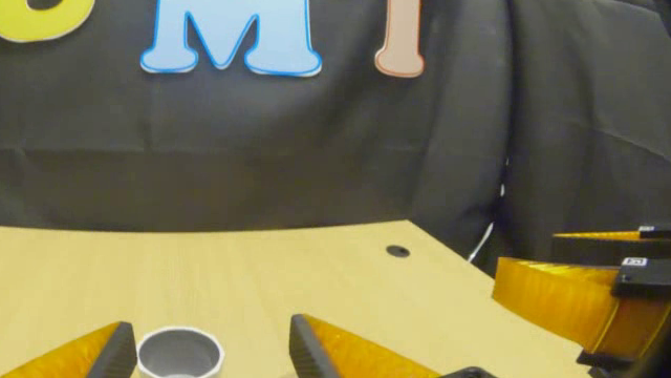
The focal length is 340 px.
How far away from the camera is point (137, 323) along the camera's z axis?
14.50 inches

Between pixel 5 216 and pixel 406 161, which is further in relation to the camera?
pixel 406 161

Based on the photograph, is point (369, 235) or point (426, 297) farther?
point (369, 235)

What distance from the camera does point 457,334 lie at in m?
0.49

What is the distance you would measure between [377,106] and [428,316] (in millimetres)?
510

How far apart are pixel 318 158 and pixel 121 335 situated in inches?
25.33

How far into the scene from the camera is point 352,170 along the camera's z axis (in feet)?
2.53

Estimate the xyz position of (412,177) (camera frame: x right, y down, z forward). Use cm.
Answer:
(19.7, -2.8, 83.2)

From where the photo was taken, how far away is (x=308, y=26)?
59.9 cm

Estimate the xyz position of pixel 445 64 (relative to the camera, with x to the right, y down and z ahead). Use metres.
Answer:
(0.289, -0.319, 0.735)

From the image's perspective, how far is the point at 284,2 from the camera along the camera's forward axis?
0.56 m

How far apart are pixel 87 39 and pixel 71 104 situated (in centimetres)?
15.3

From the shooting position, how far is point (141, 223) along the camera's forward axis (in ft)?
1.99

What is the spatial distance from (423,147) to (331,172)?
245 mm

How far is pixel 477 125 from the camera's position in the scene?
0.75 meters

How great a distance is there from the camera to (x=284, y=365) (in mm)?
376

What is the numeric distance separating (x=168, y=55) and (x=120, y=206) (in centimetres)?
36.3

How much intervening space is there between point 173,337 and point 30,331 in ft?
0.75

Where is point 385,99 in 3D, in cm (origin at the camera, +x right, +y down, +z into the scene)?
(12.8, -23.0, 76.4)

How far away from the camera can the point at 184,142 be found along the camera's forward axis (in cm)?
59.8

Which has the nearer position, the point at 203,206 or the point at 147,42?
the point at 147,42
